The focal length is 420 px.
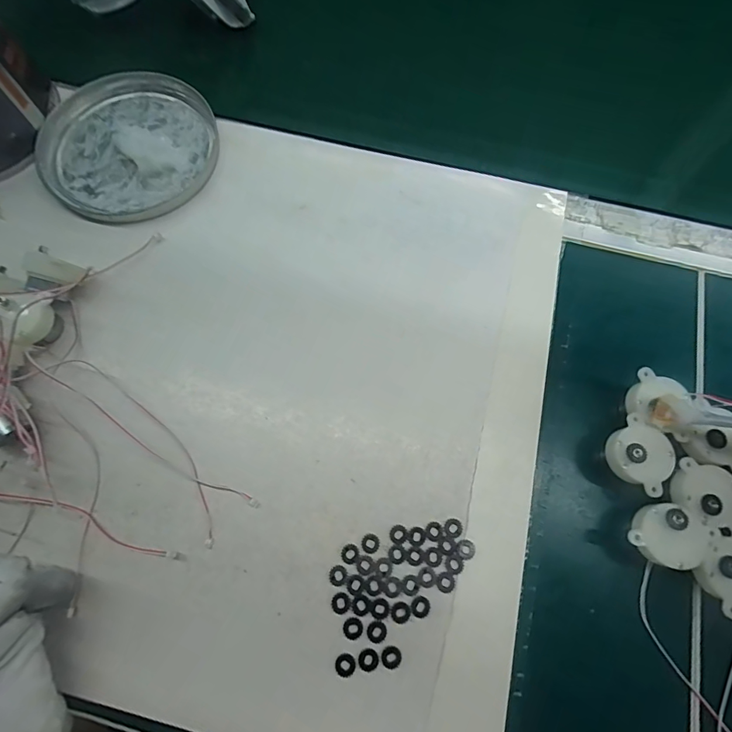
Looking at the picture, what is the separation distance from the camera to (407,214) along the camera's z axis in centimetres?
31.7

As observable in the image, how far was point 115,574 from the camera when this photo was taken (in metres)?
0.230

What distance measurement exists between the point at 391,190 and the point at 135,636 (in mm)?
328

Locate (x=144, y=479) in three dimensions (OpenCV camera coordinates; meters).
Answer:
(-0.131, 0.067, 0.248)

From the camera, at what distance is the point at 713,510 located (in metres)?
0.221

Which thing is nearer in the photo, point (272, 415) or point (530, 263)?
point (272, 415)

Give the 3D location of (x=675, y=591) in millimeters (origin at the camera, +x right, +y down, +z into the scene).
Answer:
(172, 126, 235)

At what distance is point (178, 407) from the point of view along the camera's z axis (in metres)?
0.263

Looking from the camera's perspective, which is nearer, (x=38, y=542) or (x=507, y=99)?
(x=38, y=542)

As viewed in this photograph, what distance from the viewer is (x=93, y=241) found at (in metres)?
0.326

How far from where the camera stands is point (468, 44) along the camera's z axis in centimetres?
76.0

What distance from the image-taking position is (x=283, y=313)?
28.9 centimetres

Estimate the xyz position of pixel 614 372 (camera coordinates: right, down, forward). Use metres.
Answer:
(0.163, 0.004, 0.276)

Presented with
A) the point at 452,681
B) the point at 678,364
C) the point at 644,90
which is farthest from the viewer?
the point at 644,90

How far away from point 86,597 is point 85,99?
0.359 meters

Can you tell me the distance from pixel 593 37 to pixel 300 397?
2.917 feet

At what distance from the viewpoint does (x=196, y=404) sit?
0.867ft

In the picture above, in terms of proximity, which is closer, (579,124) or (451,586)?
(451,586)

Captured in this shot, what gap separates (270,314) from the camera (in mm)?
288

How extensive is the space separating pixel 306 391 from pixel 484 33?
81.6 cm

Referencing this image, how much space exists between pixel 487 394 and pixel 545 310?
0.074m

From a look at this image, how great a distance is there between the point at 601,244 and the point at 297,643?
32.5cm

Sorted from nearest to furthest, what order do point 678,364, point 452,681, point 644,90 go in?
1. point 452,681
2. point 678,364
3. point 644,90
